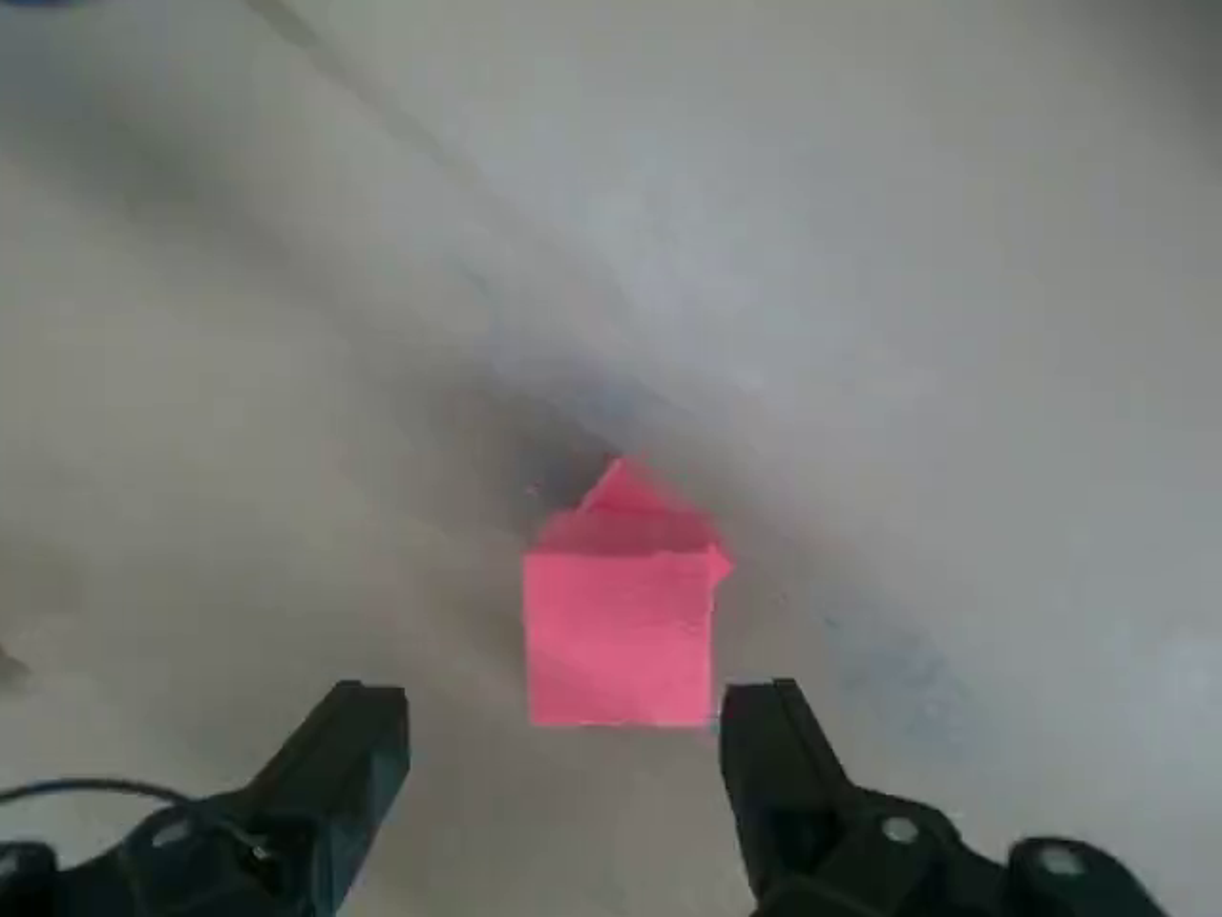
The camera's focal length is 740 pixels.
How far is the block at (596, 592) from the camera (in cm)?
24.0
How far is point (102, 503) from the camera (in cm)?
36.9
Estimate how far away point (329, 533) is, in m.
0.37
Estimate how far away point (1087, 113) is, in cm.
32.4
